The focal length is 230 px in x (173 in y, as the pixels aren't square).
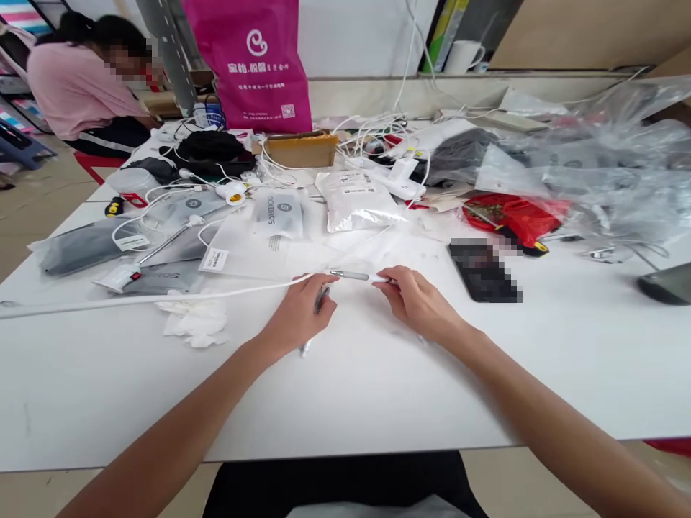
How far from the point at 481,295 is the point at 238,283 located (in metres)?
0.433

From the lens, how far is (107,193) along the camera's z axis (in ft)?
1.691

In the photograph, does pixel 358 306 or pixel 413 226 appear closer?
pixel 358 306

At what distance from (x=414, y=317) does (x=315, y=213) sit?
352 mm

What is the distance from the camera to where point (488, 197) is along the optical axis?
21.51 inches

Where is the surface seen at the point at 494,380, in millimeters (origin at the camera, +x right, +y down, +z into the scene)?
(175, 192, 282)

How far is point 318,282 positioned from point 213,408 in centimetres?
23.6

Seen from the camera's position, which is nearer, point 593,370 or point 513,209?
point 593,370

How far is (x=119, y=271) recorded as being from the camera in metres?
0.336

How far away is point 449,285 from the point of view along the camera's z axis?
432mm

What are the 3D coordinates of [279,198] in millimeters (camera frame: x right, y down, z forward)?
(-145, -173, 482)

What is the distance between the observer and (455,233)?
0.524 metres

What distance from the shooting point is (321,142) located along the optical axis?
572 mm

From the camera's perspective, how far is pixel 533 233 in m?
0.447

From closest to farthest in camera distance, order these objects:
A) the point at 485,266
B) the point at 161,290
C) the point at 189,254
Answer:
the point at 161,290 → the point at 189,254 → the point at 485,266

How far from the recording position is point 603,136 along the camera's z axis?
551 mm

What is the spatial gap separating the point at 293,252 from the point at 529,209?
0.484 metres

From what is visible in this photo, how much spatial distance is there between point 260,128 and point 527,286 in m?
0.937

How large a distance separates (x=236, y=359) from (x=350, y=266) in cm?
25.9

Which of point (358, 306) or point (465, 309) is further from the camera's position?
point (465, 309)

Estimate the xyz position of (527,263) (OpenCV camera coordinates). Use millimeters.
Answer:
(342, 12, 462)

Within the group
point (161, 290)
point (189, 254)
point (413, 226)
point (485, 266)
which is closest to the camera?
point (161, 290)

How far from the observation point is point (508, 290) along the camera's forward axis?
0.432 m
